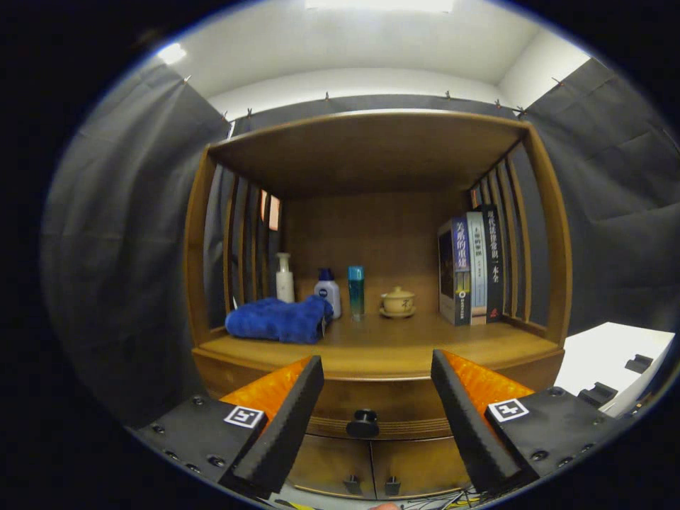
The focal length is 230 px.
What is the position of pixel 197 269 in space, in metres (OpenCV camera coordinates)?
(-0.249, 0.027, 0.337)

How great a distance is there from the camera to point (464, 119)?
25.9 centimetres

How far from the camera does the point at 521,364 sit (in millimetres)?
174

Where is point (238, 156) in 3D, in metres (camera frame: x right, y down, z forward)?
(-0.224, -0.233, 0.404)

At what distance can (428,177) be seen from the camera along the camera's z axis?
50.0cm

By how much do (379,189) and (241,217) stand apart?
0.373m

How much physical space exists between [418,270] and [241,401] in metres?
0.572

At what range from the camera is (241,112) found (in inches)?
41.74

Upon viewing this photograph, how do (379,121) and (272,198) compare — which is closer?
(379,121)

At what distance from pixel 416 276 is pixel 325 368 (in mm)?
413

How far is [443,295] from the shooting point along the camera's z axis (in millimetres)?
493

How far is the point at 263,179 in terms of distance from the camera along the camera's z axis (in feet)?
1.733

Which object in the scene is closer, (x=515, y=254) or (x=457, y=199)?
(x=515, y=254)

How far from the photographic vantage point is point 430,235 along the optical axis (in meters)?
0.585

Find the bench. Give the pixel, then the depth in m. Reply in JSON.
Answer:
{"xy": [383, 350], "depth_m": 0.300}

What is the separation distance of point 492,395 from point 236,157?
54.2cm

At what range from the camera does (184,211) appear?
87.4 cm

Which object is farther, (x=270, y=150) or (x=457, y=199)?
(x=457, y=199)
